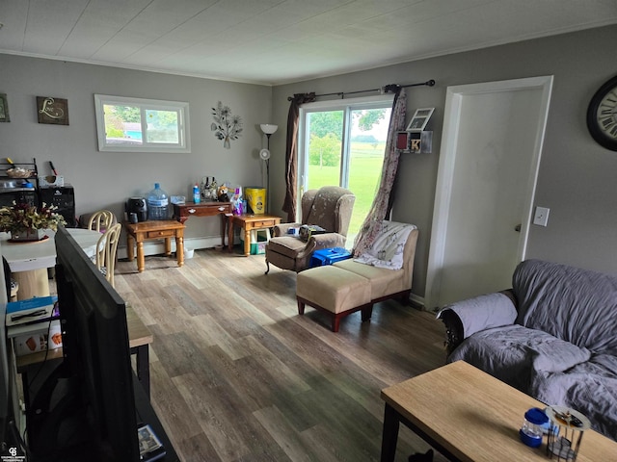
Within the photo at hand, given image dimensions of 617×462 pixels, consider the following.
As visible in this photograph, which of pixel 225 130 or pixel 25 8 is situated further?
pixel 225 130

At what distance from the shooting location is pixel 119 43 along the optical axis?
352 cm

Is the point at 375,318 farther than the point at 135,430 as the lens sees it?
Yes

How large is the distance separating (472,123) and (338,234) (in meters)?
1.78

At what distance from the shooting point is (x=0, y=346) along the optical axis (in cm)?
123

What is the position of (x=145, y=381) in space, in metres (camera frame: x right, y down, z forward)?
(-0.76, 0.70, 1.84)

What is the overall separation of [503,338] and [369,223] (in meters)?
1.96

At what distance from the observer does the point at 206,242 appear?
19.0ft

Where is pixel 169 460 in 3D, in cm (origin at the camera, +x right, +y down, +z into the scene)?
(-39, 64, 109)

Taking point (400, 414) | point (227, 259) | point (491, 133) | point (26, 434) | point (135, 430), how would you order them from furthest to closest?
point (227, 259), point (491, 133), point (400, 414), point (26, 434), point (135, 430)

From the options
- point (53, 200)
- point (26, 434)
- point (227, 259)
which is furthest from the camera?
point (227, 259)

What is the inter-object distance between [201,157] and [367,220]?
2.64 meters

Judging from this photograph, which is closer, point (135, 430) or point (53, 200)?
point (135, 430)

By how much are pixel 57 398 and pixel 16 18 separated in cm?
287

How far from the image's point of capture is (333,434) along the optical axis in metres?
2.16

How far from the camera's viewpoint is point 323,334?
332cm

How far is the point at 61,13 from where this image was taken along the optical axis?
2.69m

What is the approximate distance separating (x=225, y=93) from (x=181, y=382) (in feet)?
13.6

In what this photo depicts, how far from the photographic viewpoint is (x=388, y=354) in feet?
9.90

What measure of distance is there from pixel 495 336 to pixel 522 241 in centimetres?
95

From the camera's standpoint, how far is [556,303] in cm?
258

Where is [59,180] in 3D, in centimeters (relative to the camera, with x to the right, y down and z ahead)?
(-277, -56, 436)

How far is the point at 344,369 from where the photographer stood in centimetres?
280
